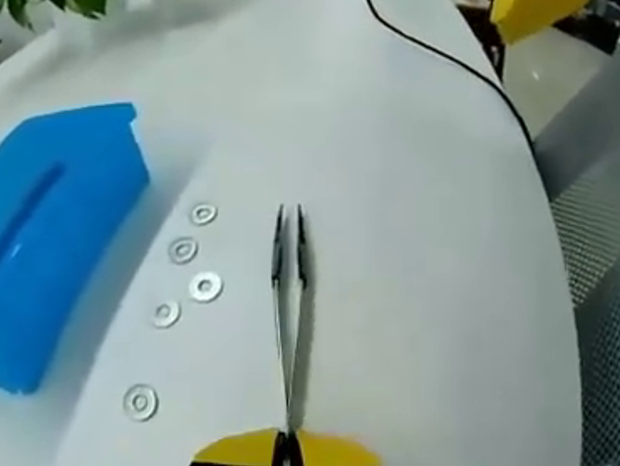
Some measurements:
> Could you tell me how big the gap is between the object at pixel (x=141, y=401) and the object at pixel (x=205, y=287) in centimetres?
4.6 cm.
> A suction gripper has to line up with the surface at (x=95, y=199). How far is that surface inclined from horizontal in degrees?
86 degrees.
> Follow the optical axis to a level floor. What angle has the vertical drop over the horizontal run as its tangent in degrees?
51 degrees.
